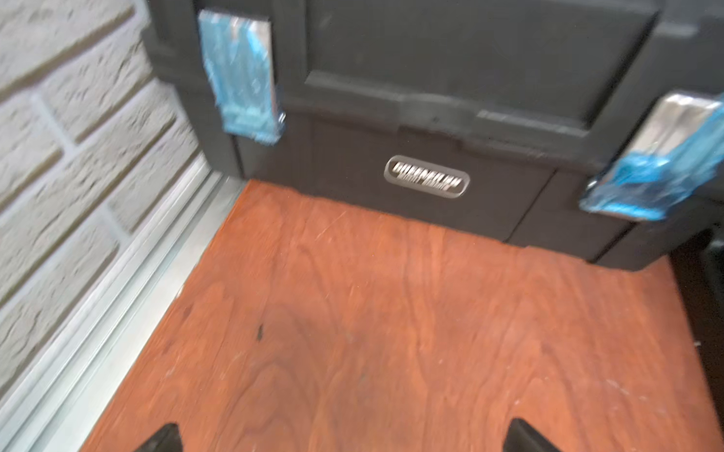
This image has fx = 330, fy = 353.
Operator: How distant is the spot at pixel (535, 290) from the spot at pixel (1, 350)? Measure in cm.
Robot: 37.0 centimetres
Operator: how far is it the spot at pixel (553, 414) to the spot at pixel (62, 210)
Measure in cm.
Robot: 34.0 centimetres
Operator: Based on this photo, what's the distance between the spot at pixel (330, 13) and the spot at pixel (449, 42)? Measure in cm.
Robot: 6.7 centimetres
Operator: depth of the spot at pixel (553, 414)
Measure in cm.
Robot: 21.4 centimetres
Operator: Which is nearer in depth, the spot at pixel (62, 210) or the spot at pixel (535, 290)?
Robot: The spot at pixel (62, 210)
Operator: Less than 30 centimetres between the lens and the spot at pixel (574, 38)? True or false?
Robot: True
Operator: How far off is the spot at pixel (330, 13) from whoever took this picture? Measure in cm.
Robot: 18.7 centimetres
